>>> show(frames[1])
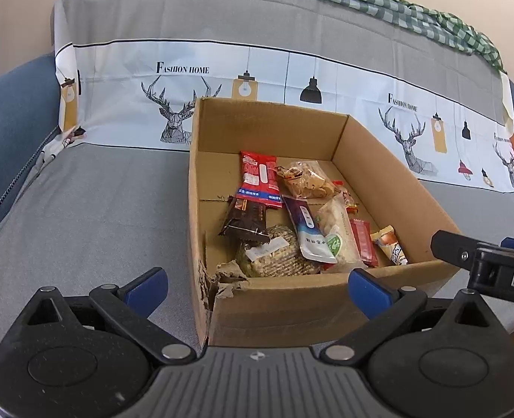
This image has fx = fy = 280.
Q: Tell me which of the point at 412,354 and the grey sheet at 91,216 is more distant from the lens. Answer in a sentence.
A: Of the point at 412,354 and the grey sheet at 91,216, the one farther from the camera is the grey sheet at 91,216.
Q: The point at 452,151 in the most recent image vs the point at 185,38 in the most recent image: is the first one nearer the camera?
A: no
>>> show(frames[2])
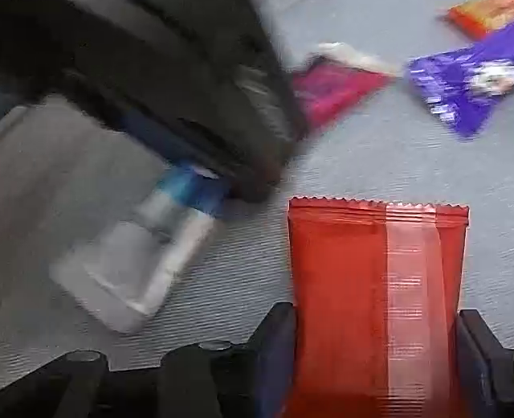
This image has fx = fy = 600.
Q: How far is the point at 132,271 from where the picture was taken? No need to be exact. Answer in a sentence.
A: In this image, the depth of the point at 132,271 is roughly 0.20 m.
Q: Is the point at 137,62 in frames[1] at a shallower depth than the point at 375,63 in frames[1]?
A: yes
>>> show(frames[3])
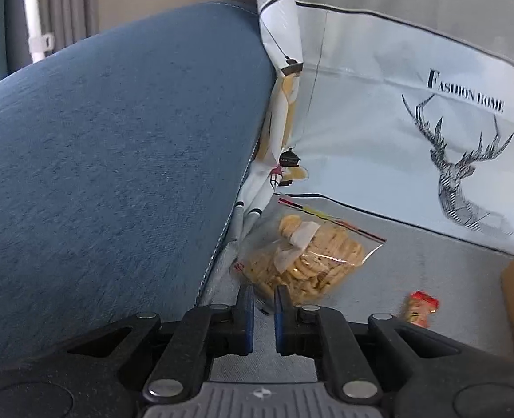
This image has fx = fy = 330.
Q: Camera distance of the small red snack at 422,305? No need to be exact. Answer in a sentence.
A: The z-distance from the camera to the small red snack at 422,305 is 0.25 m.
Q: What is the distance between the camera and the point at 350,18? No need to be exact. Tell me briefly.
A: The point at 350,18 sits 0.37 m from the camera.
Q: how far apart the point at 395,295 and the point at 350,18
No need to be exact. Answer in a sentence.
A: The actual distance between the point at 395,295 and the point at 350,18 is close to 0.35 m.
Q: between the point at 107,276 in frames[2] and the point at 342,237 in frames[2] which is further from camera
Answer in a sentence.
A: Checking the point at 107,276 in frames[2] against the point at 342,237 in frames[2], the farther from the camera turns out to be the point at 107,276 in frames[2].
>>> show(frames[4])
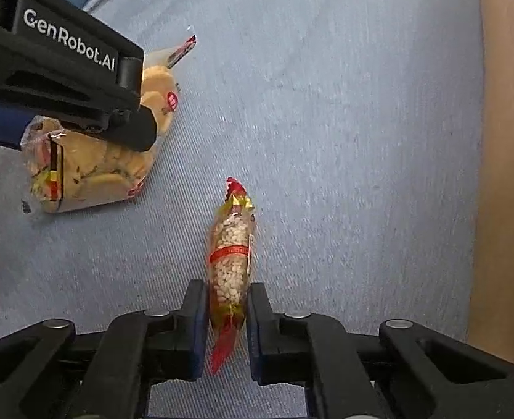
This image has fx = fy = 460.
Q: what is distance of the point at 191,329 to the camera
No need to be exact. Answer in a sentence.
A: The range from the camera to the point at 191,329 is 0.10 m.
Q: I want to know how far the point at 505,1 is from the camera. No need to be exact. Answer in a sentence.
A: Looking through the camera, the point at 505,1 is about 0.22 m away.
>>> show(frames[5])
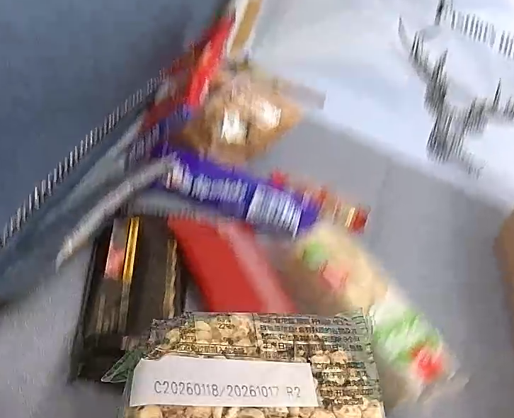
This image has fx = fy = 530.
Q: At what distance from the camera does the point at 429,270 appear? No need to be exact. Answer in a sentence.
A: The estimated depth of the point at 429,270 from the camera is 0.35 m.
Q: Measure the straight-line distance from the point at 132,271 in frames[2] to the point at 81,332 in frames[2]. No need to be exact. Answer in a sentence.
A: The Euclidean distance from the point at 132,271 in frames[2] to the point at 81,332 in frames[2] measures 0.03 m.
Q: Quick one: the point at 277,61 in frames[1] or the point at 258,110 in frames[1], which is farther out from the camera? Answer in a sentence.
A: Of the pair the point at 258,110 in frames[1] and the point at 277,61 in frames[1], the one farther out is the point at 277,61 in frames[1].
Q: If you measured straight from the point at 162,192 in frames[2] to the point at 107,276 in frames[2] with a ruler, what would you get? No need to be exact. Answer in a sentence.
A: A straight line from the point at 162,192 in frames[2] to the point at 107,276 in frames[2] would be 0.04 m long.
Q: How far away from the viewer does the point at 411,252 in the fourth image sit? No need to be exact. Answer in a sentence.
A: From the lens, the point at 411,252 in the fourth image is about 0.21 m away.
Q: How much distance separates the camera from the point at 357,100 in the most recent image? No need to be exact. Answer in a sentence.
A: From the lens, the point at 357,100 in the most recent image is about 0.54 m away.
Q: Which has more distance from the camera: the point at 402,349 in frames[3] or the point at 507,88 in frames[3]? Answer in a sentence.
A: For the point at 507,88 in frames[3] versus the point at 402,349 in frames[3], the deeper object is the point at 507,88 in frames[3].
